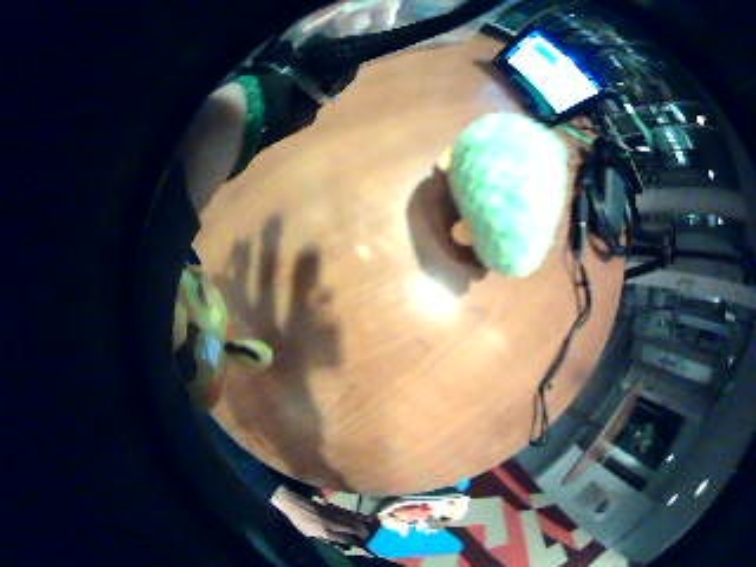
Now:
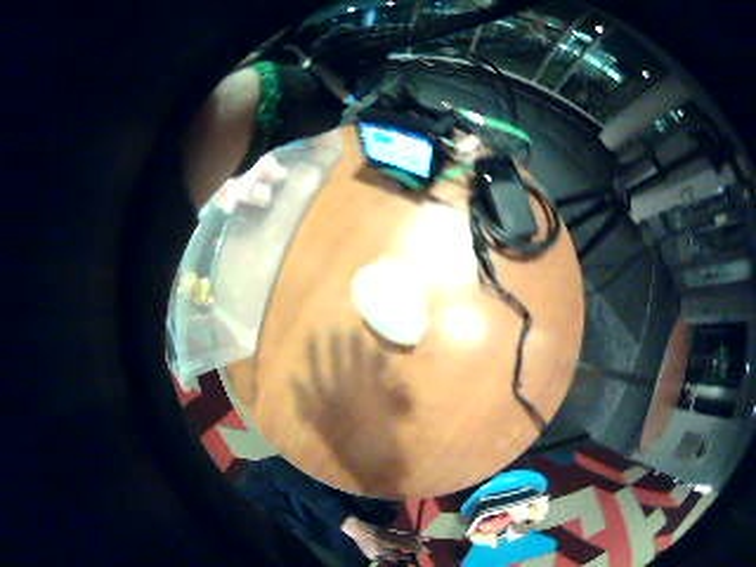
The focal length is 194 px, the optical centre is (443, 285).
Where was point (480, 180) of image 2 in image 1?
[597, 157]
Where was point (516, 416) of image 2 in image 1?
[523, 420]
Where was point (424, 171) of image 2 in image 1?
[559, 108]
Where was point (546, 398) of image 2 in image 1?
[555, 406]
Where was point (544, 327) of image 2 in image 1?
[587, 330]
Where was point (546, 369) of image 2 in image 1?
[570, 375]
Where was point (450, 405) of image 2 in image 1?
[477, 388]
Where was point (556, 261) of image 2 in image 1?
[614, 272]
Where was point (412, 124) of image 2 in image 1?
[594, 67]
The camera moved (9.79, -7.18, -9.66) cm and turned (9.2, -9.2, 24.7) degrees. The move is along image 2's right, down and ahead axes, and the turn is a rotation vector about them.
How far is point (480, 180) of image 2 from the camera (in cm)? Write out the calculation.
Match in image 1: (597, 157)
Lens distortion: too large to triangulate
Depth ≈ 27.4 cm
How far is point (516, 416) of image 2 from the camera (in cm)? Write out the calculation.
Match in image 1: (523, 420)
Lens distortion: too large to triangulate
Depth ≈ 25.4 cm
